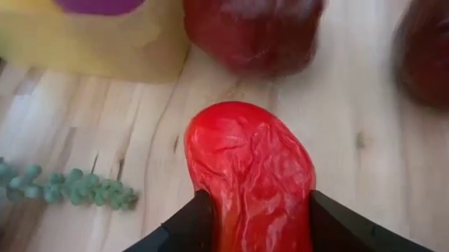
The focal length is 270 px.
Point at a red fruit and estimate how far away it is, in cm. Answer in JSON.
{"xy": [256, 33], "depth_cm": 14.2}
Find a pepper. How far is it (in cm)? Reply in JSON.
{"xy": [248, 158], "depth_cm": 10.0}
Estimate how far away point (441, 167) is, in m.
0.15
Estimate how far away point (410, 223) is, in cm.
14.3
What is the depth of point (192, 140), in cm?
10.9
